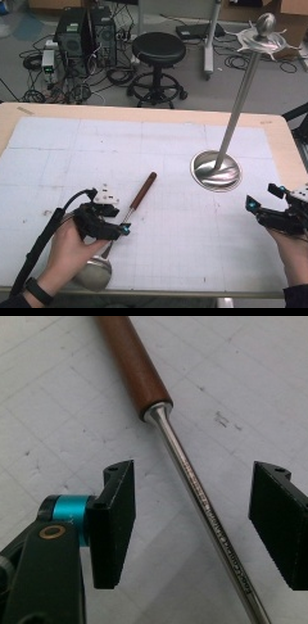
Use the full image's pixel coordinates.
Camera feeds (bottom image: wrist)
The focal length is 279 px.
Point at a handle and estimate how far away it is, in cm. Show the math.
Location: (135, 365)
Endpoints: (118, 368), (147, 354)
Apparent size = √((147 − 118)² + (368 − 354)²) = 32 px
Physical size ≈ 1.5 cm
Depth = focal length × physical size ÷ apparent size = 279 × 1.5 ÷ 32 = 13.1 cm
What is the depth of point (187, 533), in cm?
11.9
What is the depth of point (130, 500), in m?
0.092
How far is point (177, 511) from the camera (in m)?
0.122
